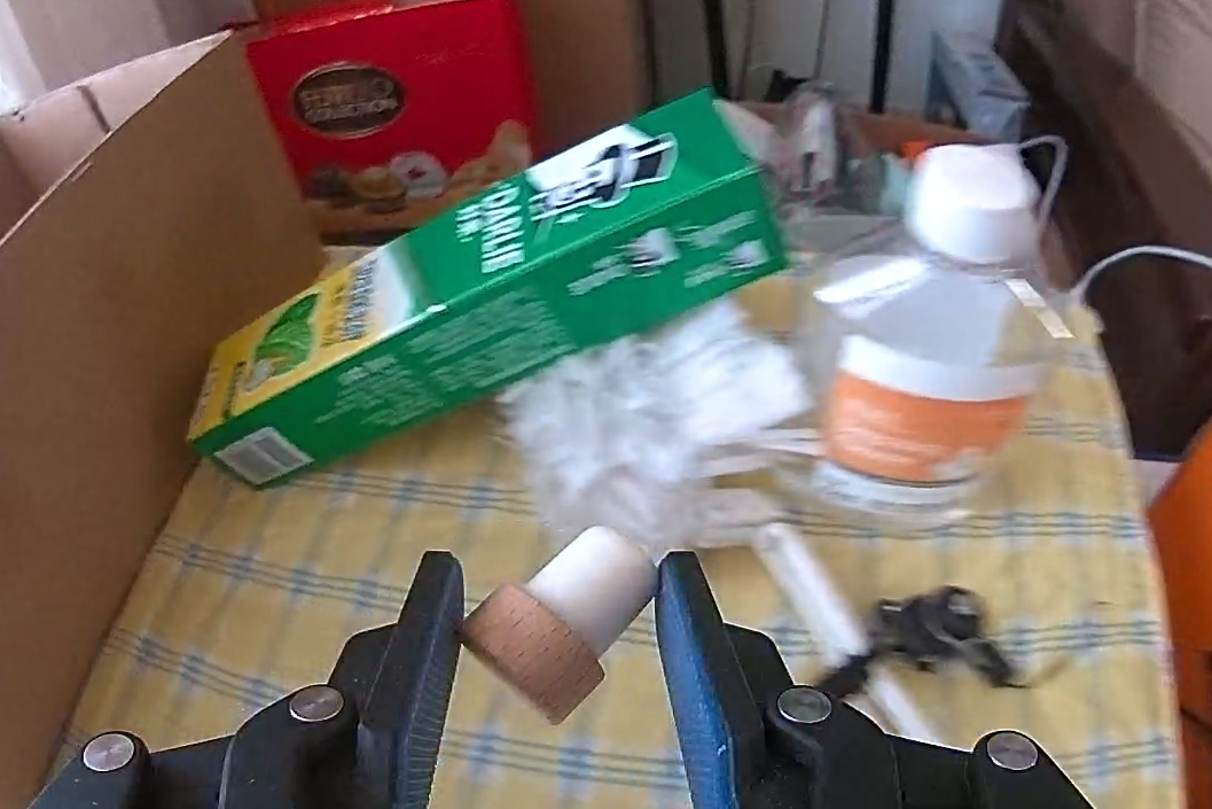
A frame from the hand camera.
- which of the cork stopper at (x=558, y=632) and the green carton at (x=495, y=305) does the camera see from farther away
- The green carton, it's more distant.
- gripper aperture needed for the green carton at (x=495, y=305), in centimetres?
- roughly 6.8cm
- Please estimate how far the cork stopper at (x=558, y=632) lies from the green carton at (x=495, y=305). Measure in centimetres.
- roughly 13.2cm
